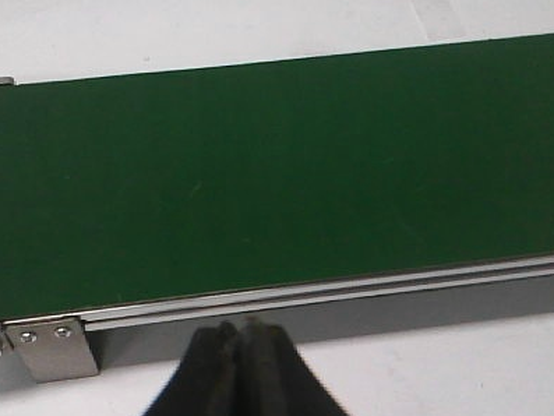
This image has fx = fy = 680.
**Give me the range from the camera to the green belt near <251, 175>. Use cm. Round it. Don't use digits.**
thirty-six centimetres

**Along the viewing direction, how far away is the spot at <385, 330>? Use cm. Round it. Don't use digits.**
thirty-nine centimetres

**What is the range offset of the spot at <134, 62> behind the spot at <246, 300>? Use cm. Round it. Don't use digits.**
seventeen centimetres

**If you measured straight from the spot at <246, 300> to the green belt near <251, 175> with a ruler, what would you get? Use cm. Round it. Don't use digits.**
seven centimetres

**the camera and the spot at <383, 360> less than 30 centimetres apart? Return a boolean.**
false

